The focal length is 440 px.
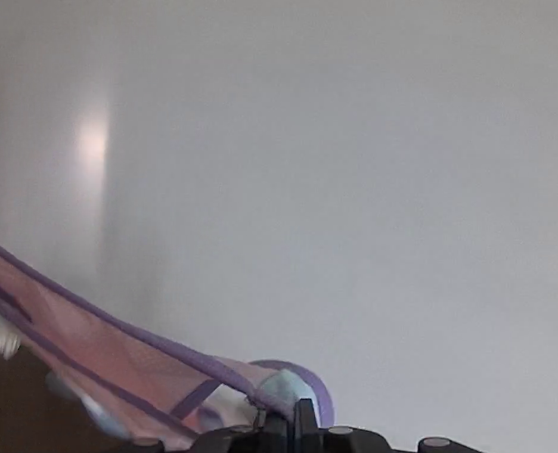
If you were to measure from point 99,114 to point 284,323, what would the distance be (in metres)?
0.468

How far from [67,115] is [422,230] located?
628 millimetres

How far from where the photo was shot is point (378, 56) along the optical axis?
57.6cm

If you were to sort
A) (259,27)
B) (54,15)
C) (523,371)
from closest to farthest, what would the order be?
(523,371) < (259,27) < (54,15)

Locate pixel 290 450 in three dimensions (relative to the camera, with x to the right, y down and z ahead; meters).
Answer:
(0.003, 0.054, 0.098)

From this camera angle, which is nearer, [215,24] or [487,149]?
[487,149]

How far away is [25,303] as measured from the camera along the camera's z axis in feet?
0.446

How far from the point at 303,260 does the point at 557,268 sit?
34.8cm

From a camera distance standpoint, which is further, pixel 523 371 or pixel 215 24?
pixel 215 24

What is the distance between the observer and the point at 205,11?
0.650 metres

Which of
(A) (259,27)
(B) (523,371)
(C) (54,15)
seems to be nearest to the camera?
(B) (523,371)

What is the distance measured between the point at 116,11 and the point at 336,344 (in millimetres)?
682

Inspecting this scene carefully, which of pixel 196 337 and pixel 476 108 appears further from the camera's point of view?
pixel 196 337

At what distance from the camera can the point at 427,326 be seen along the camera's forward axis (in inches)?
21.69

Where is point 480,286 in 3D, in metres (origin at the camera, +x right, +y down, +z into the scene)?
(0.263, 0.072, 0.532)

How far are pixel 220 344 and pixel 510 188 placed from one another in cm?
46.4

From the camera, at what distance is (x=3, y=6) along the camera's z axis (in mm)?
804

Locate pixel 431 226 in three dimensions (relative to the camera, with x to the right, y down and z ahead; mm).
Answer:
(198, -4, 554)

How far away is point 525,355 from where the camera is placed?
50.9 cm

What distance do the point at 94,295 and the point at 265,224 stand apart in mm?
323

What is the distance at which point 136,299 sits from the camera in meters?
0.673

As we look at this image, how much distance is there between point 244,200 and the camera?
2.055ft

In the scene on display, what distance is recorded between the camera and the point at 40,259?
2.404 ft
